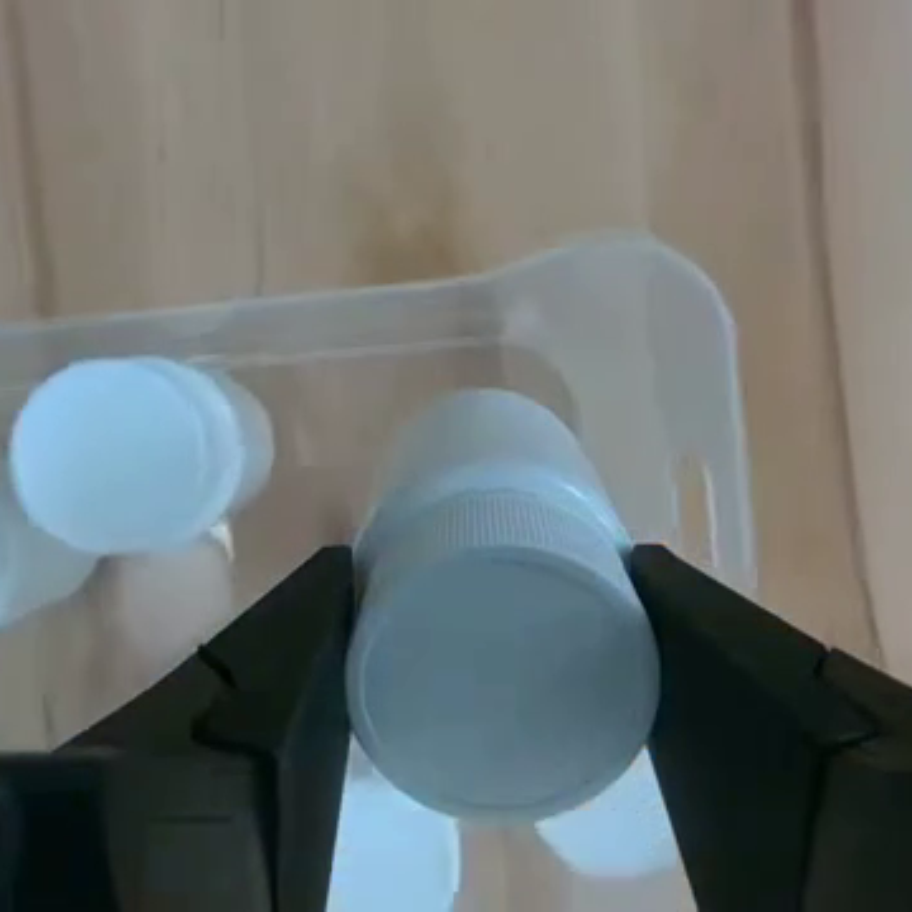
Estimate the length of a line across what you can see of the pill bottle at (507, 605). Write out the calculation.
True span ≈ 3.0 cm
Edges: (361, 605), (639, 605)
Span in pixels = 639 - 361 = 278 px
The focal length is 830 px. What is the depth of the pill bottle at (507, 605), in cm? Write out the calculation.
Distance from the camera = focal length × true span / span in pixels = 830 × 3.0 / 278 = 9.0 cm
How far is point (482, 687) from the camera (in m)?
0.089
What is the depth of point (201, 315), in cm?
22.6
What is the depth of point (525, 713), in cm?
8.9
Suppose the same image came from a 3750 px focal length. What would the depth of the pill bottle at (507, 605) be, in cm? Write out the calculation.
Distance from the camera = focal length × true span / span in pixels = 3750 × 3.0 / 278 = 40.5 cm
